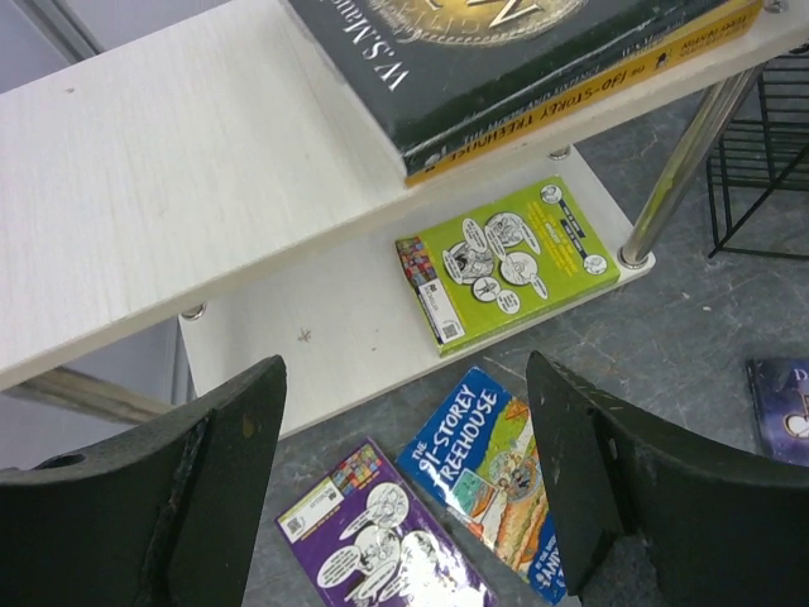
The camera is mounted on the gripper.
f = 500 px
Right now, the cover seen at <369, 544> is 40.1 centimeters from the gripper tips.
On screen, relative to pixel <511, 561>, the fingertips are higher.
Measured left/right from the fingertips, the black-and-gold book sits 1.5 centimeters right.
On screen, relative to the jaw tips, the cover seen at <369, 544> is lower.
